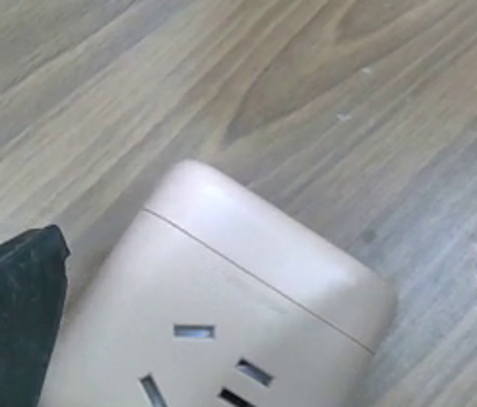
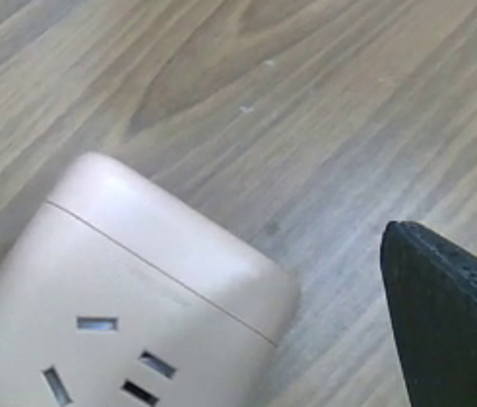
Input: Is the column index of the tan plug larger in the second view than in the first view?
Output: No
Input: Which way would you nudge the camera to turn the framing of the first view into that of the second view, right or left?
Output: Right
